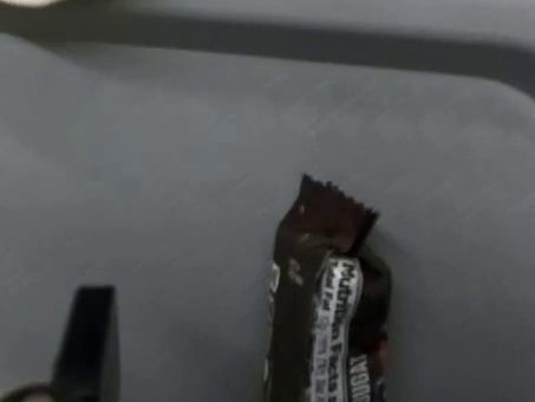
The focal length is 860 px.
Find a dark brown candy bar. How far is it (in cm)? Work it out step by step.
Position in the image: (328, 360)
Opposite edges: (268, 342), (385, 348)
Size in pixels = √((385 - 268)² + (348 - 342)²) = 117 px
Actual size ≈ 2.9 cm
Distance = focal length · actual size / size in pixels = 860 · 2.9 / 117 = 21.3 cm
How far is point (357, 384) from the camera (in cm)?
20.9
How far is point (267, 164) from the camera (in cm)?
22.1
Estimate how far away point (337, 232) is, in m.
0.204
